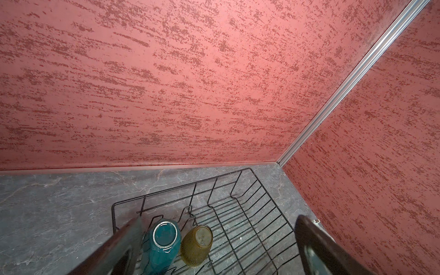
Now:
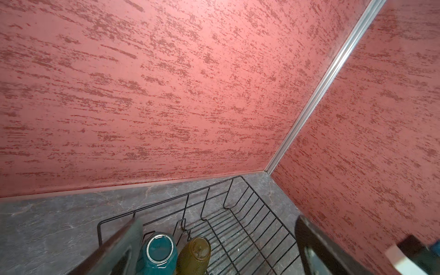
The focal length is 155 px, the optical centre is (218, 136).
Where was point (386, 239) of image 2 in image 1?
[399, 249]
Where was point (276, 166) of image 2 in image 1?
[290, 158]
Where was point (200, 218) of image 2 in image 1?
[207, 205]
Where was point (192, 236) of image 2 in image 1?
[197, 220]
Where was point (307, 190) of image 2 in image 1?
[319, 187]
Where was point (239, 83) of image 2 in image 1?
[256, 73]
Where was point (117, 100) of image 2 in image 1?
[131, 88]
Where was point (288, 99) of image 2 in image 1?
[311, 91]
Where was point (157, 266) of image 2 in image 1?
[162, 250]
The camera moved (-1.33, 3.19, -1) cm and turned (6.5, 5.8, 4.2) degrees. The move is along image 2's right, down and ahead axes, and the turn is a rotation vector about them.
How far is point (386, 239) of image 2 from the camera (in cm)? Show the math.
In image 1: (399, 249)
Lens distortion: small, but non-square pixels can throw off triangulation
Estimated depth ≈ 58.3 cm
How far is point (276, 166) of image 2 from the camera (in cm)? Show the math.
In image 1: (290, 158)
Lens distortion: small
Corrected for the turn = (290, 158) rotated by (-6.5, -5.8, -4.2) degrees = (275, 170)
Disparity in y = 170 - 166 = 4 px, too small to triangulate
Estimated depth ≈ 96.6 cm
